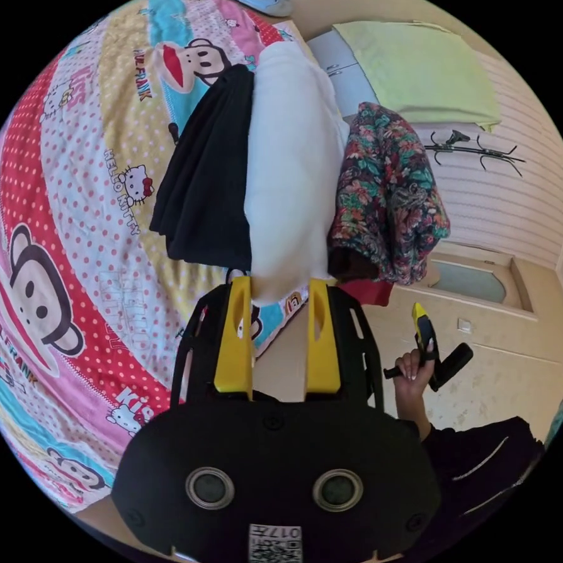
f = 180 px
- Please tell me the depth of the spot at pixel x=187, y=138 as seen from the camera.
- Looks like 13.5 centimetres.
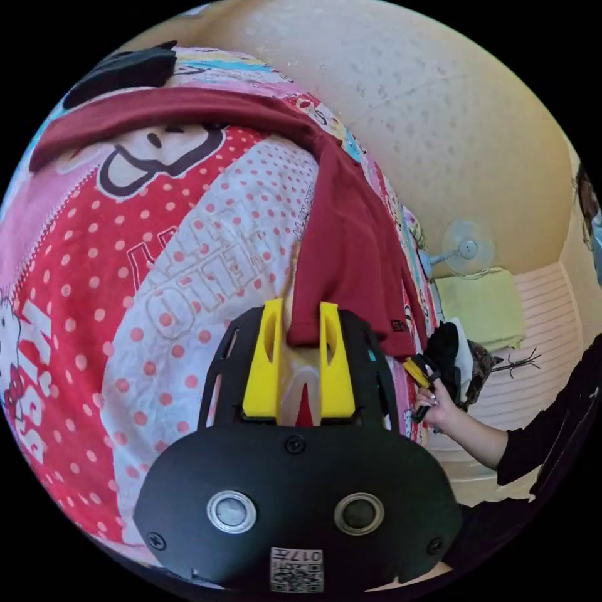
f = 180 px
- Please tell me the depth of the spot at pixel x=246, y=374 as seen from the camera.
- Looks like 7.4 centimetres.
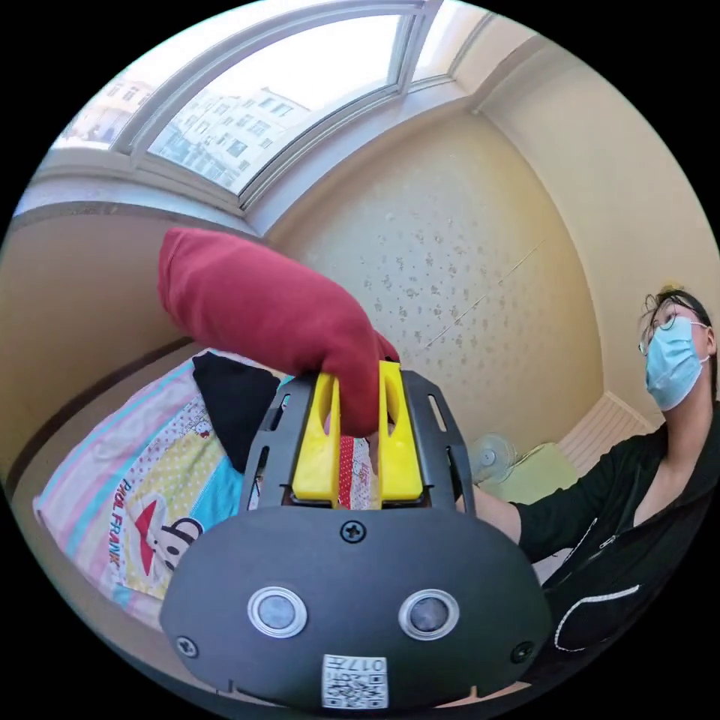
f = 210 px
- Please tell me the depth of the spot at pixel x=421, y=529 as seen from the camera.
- Looks like 4.7 centimetres.
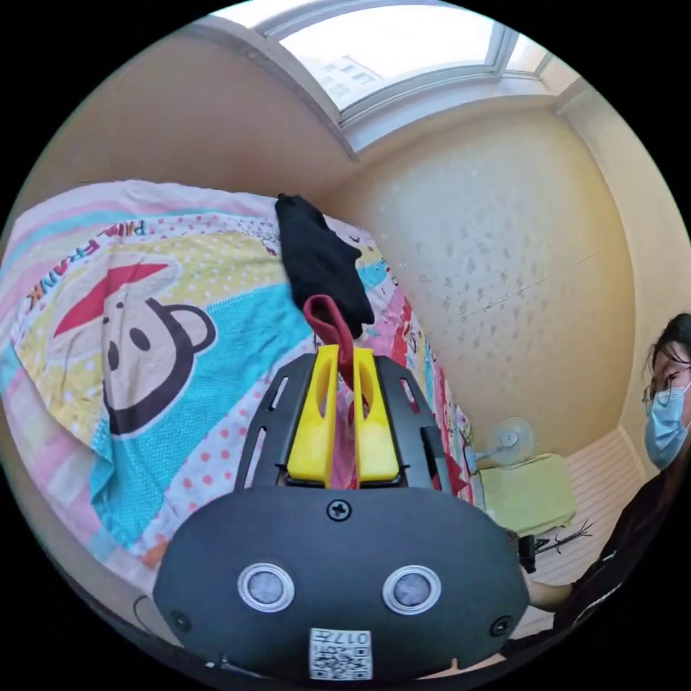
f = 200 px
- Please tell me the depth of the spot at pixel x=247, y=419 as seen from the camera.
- Looks like 23.3 centimetres.
